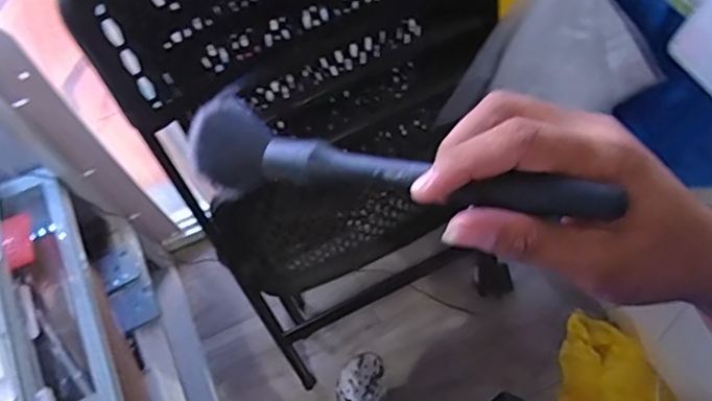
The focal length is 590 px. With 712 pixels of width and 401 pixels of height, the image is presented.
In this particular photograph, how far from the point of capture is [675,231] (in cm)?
24.9

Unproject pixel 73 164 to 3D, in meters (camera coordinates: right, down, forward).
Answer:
(-0.498, -0.064, 1.035)

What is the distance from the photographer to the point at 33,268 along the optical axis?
982 mm

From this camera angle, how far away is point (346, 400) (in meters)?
1.315

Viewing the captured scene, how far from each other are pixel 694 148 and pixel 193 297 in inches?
43.90

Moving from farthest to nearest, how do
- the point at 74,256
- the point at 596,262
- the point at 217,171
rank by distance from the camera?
the point at 74,256, the point at 217,171, the point at 596,262

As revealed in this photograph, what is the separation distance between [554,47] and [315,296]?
3.036 ft

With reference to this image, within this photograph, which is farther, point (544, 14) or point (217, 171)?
point (544, 14)

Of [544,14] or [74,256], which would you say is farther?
[74,256]

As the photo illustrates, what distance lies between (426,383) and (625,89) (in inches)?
34.67

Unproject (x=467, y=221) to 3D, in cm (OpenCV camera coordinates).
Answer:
(4.8, 0.9, 25.1)

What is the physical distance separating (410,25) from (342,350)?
86.3 cm

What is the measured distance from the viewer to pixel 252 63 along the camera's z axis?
87.1 centimetres

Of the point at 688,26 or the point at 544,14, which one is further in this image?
the point at 544,14

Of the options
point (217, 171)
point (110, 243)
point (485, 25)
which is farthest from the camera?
point (110, 243)

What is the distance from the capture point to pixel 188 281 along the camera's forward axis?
1435mm

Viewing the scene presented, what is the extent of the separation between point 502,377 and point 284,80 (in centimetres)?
86.1

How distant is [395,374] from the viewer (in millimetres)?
1351

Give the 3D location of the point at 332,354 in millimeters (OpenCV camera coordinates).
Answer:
(-57, 371, 1414)

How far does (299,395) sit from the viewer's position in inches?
55.52

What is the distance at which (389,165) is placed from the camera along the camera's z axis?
0.940ft

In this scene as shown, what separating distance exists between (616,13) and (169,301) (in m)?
1.122

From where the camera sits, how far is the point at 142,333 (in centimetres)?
113.2
